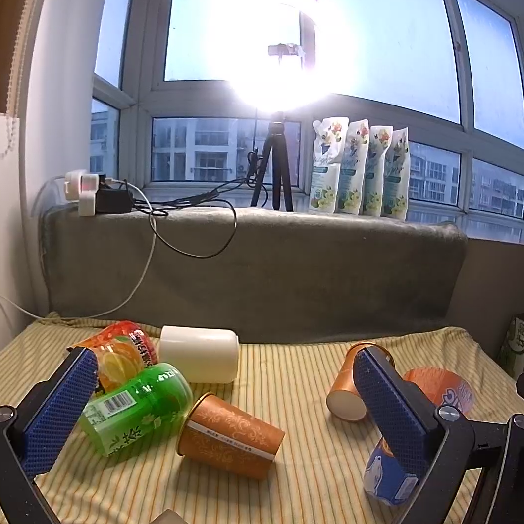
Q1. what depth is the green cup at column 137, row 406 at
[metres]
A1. I'd say 0.259 m.

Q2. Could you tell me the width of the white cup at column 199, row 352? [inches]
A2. The white cup at column 199, row 352: about 3.8 in.

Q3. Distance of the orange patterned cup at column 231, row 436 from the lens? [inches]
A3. I'd say 8.9 in.

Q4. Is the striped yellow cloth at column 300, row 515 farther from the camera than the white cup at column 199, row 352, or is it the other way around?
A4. The more distant is the white cup.

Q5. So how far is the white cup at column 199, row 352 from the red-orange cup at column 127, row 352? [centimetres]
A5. They're about 8.5 cm apart.

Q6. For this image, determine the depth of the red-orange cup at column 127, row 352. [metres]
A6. I'd say 0.318 m.

